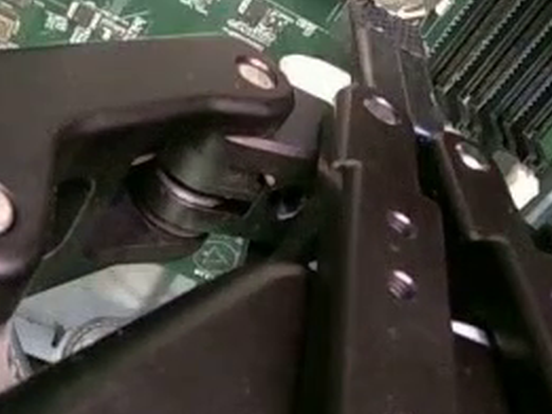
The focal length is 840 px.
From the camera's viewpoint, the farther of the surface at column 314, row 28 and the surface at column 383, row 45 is the surface at column 314, row 28.
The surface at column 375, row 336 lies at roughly 7.7cm from the camera.
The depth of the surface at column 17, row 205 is 7.5cm.
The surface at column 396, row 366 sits 7.5cm from the camera.
